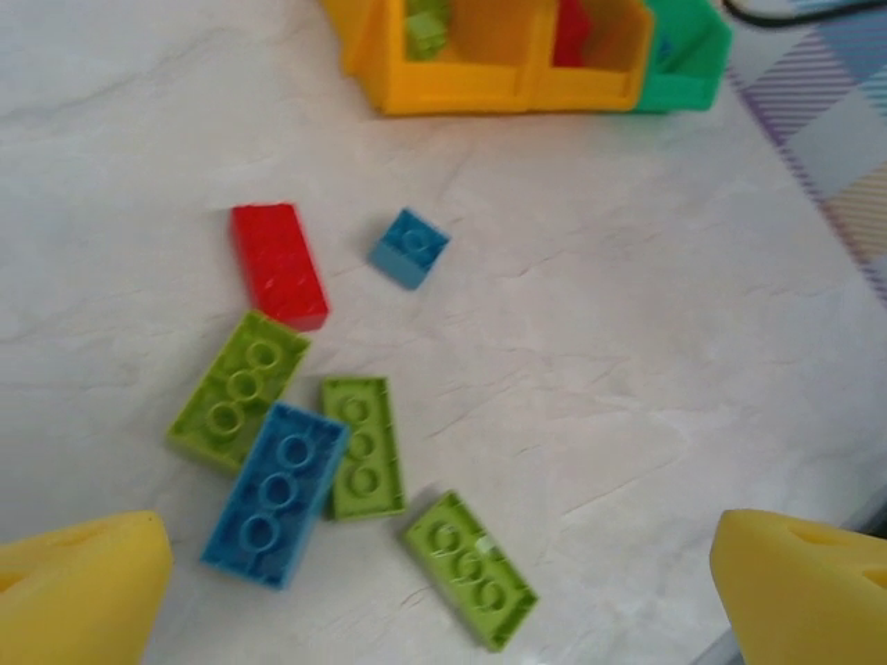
> Out of the blue brick at column 257, row 543 and the red studded lego at column 272, row 248, which is closer to where the gripper's fingertips are?
the blue brick
> If we moved the small green brick at column 216, row 426 instead of the camera, which way sideways would it need to go to be horizontally centred in the photo?
right
> Relative to where the small green brick at column 216, row 426 is in the frame, is the blue brick at column 257, row 543 up or down?
down
> Along the gripper's pointing axis, does a displacement of 2 inches bring the fingertips beyond the plane level with the small green brick at column 216, row 426?
no
